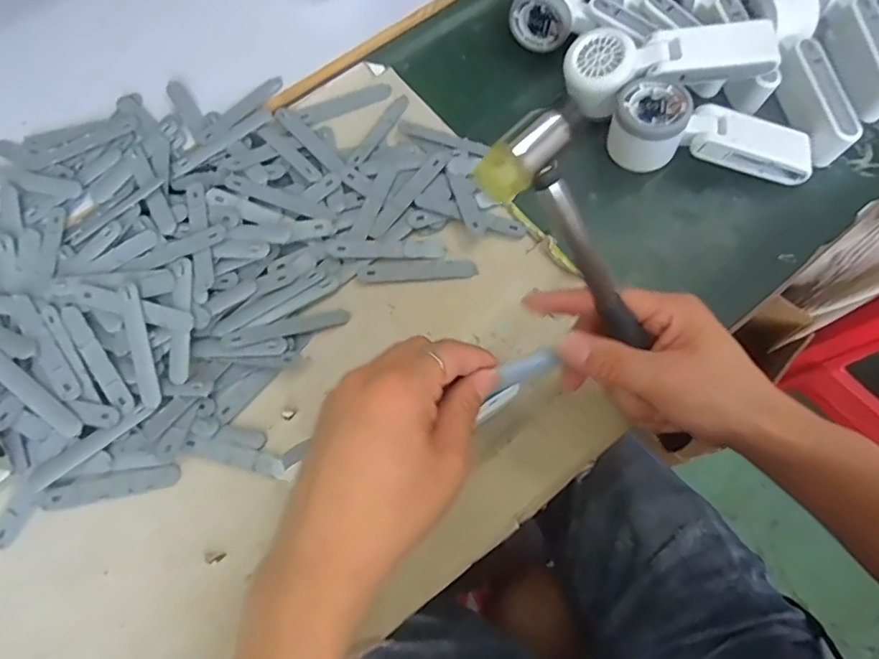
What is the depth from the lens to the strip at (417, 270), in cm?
44.1
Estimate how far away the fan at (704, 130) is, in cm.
44.9
